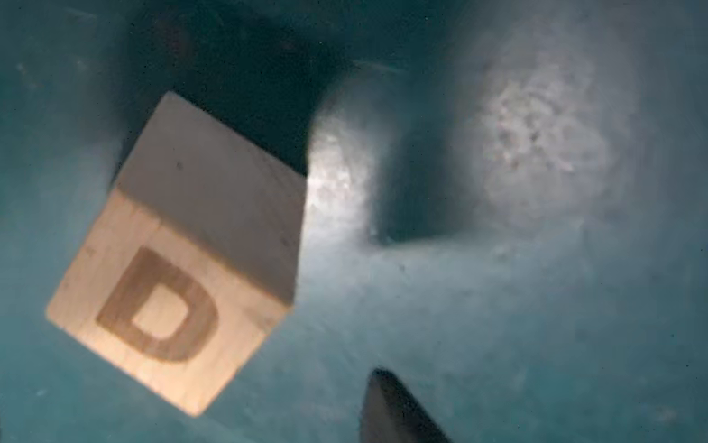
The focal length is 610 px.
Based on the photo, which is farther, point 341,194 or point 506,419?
point 506,419

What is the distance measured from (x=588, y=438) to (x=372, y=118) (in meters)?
0.07

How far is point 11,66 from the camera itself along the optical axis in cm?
10.2

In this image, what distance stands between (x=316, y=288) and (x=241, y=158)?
0.108ft

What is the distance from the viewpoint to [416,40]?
0.332 ft

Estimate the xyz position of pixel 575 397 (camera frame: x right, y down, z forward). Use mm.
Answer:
(38, 28, 140)

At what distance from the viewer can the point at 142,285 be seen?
0.09m

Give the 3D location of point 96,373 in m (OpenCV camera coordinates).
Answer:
(-0.061, 0.035, 0.145)

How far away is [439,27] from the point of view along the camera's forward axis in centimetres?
10.0

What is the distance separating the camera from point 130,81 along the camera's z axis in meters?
0.10

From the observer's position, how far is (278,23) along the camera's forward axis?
3.90 inches

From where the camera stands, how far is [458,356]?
13.6 centimetres

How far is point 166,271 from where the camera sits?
0.09m

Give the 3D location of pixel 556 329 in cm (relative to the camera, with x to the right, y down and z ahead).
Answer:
(3.3, 1.6, 13.1)

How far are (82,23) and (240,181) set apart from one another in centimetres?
3.9

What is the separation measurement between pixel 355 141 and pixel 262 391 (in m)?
0.06

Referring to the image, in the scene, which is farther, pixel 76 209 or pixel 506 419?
pixel 506 419

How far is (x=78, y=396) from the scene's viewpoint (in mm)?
149

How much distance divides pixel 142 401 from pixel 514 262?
0.288ft

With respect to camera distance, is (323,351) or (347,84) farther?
(323,351)

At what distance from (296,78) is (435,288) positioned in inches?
1.82
